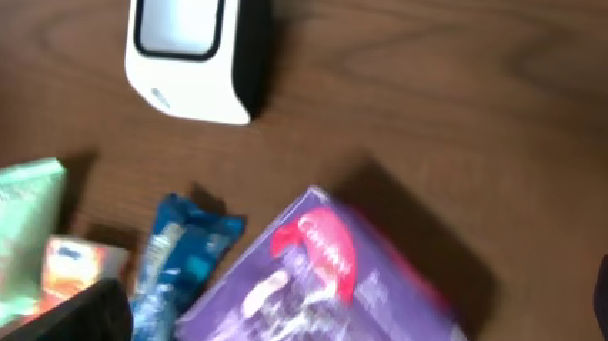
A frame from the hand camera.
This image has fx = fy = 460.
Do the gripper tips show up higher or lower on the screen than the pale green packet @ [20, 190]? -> The gripper tips are lower in the photo.
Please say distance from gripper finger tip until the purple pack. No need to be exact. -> It's 6 in.
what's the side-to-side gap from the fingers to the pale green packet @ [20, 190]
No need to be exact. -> Approximately 10 in to the left.
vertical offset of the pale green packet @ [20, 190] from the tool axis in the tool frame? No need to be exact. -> Go 4 in down.
